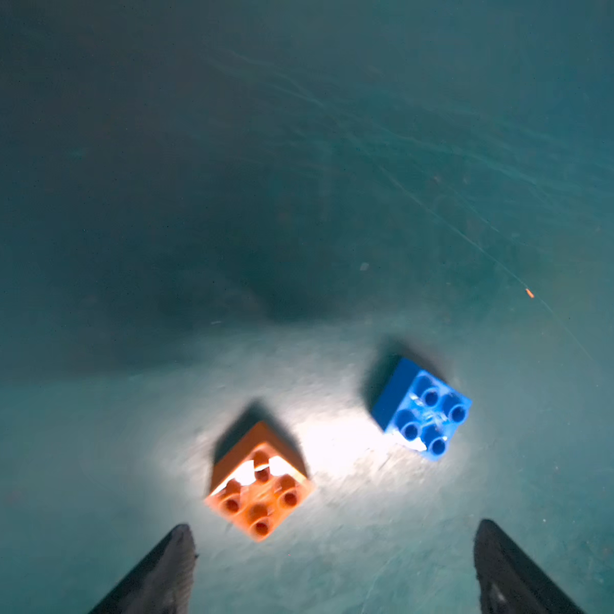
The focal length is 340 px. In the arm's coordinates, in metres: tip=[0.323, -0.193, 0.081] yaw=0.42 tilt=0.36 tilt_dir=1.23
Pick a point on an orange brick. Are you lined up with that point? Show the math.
Orange brick: at (259, 487)
Where the gripper would land: (299, 410)
Gap right in the picture: about -0.020 m
Gap up in the picture: about -0.020 m
Picture right, in the arm's axes = (cos(yaw), sin(yaw)) = (cos(0.42), sin(0.42)) = (0.913, 0.408)
Picture up, in the arm's axes = (-sin(yaw), cos(yaw)) = (-0.408, 0.913)
Move = gap right * picture right + gap up * picture up = -0.020 * (0.913, 0.408) + (-0.020) * (-0.408, 0.913) = (-0.010, -0.026) m
Goal = tip + move = (0.323, -0.193) + (-0.010, -0.026) = (0.313, -0.219) m
Length of the move = sqrt((-0.010)^2 + (-0.026)^2) = 0.028 m
Lined up (within 0.02 m)? 0.028 >= 0.02, so no
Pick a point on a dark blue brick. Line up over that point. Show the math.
Dark blue brick: at (422, 413)
Where the gripper would land: (299, 410)
Gap right in the picture: about 0.052 m
Gap up in the picture: about 0.001 m
Picture right, in the arm's axes = (cos(yaw), sin(yaw)) = (cos(0.42), sin(0.42)) = (0.913, 0.408)
Picture up, in the arm's axes = (-sin(yaw), cos(yaw)) = (-0.408, 0.913)
Move = gap right * picture right + gap up * picture up = 0.052 * (0.913, 0.408) + 0.001 * (-0.408, 0.913) = (0.047, 0.022) m
Goal = tip + move = (0.323, -0.193) + (0.047, 0.022) = (0.370, -0.171) m
Length of the move = sqrt(0.047^2 + 0.022^2) = 0.052 m
Lined up already (within 0.02 m)? 0.052 >= 0.02, so no
